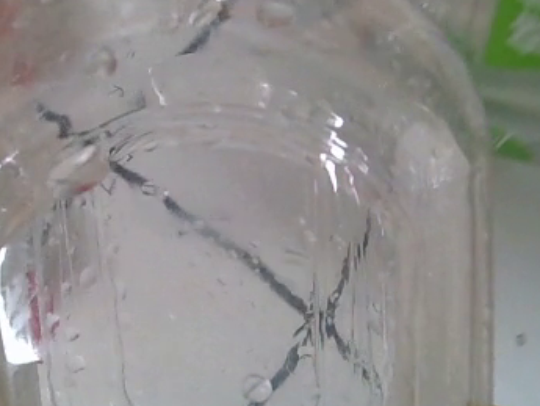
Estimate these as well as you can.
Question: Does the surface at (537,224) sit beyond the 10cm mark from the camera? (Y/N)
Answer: Y

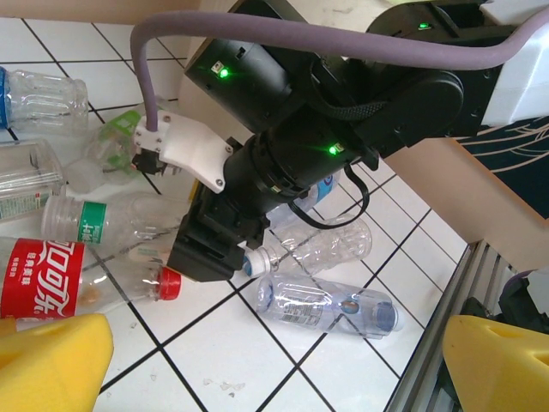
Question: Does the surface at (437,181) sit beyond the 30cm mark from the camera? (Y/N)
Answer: Y

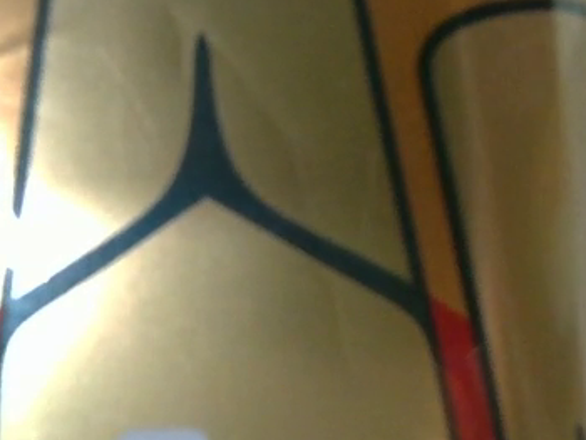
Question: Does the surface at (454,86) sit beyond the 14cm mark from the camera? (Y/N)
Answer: N

